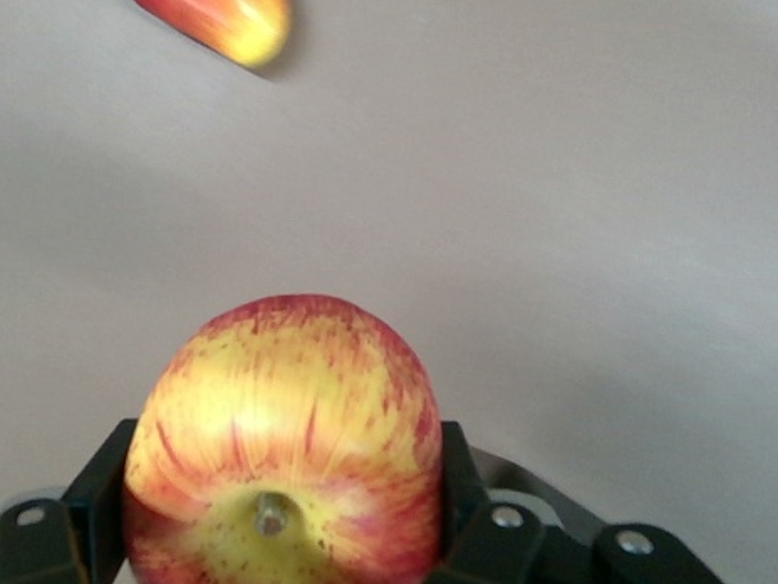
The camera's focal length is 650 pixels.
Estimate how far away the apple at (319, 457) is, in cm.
13.3
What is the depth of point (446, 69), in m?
0.39
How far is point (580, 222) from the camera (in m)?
0.39
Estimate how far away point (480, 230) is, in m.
0.39
